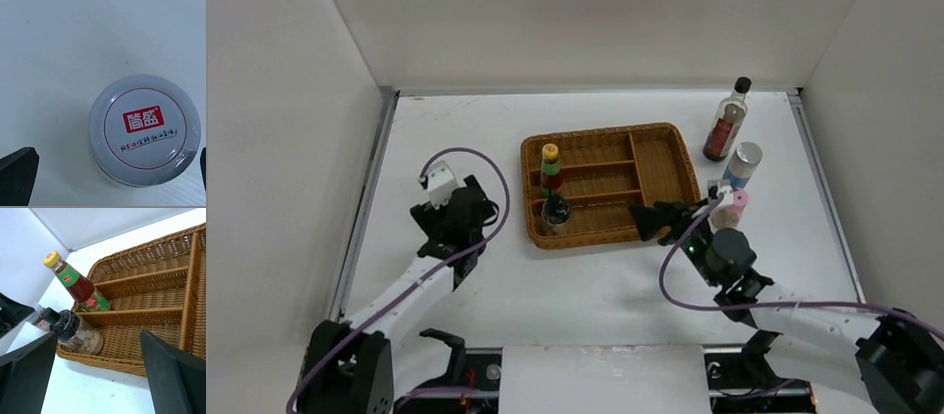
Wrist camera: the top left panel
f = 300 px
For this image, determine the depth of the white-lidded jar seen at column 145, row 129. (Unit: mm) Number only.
157
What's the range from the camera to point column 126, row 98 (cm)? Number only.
16.2
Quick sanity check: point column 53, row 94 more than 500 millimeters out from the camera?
no
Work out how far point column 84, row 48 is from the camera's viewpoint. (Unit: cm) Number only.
27.6
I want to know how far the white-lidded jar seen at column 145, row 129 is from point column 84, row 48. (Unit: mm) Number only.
140
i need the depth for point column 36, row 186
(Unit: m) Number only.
0.241
